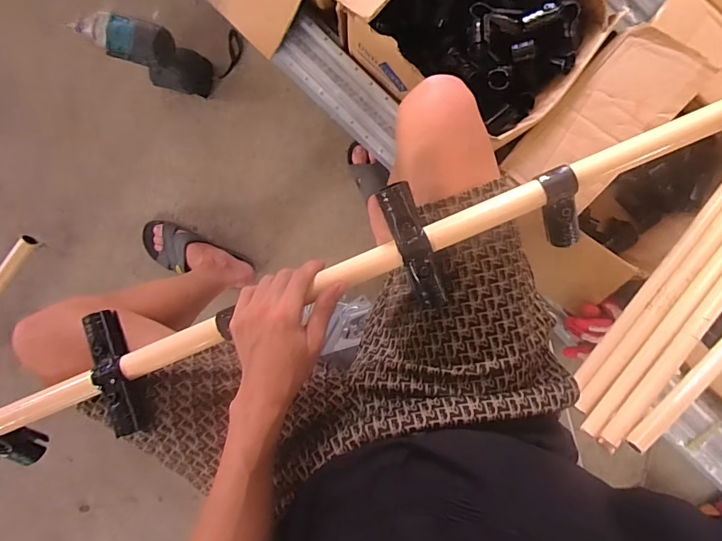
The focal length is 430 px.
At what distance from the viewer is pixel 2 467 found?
1044mm

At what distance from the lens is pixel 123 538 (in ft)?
3.782

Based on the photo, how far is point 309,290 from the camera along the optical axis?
1.398 ft

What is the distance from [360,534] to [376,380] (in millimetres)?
166

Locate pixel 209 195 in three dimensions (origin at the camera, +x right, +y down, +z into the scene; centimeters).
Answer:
(-33.2, -16.6, 96.9)

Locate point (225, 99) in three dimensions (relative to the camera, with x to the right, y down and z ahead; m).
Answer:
(-0.289, -0.367, 0.939)

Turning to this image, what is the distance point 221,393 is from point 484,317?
305 millimetres

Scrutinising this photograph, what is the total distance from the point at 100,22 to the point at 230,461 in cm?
68.6

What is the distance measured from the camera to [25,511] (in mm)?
1113

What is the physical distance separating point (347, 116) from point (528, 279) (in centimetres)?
45.0

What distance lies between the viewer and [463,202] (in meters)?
0.436

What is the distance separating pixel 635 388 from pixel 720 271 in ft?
0.715

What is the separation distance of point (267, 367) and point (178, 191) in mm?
701

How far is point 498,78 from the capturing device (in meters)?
0.677

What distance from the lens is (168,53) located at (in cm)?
72.7

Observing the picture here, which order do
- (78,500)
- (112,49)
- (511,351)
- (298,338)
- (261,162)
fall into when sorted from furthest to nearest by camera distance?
1. (78,500)
2. (261,162)
3. (112,49)
4. (511,351)
5. (298,338)

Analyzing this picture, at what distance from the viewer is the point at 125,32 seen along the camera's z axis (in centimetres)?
69.0

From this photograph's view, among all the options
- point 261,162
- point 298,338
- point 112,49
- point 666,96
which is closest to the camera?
point 298,338

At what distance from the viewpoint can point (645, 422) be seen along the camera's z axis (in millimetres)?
598

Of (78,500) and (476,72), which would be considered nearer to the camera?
(476,72)

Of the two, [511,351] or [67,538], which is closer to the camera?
[511,351]

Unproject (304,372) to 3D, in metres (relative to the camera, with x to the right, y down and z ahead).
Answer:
(-0.052, 0.096, 0.408)

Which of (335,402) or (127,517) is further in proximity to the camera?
(127,517)
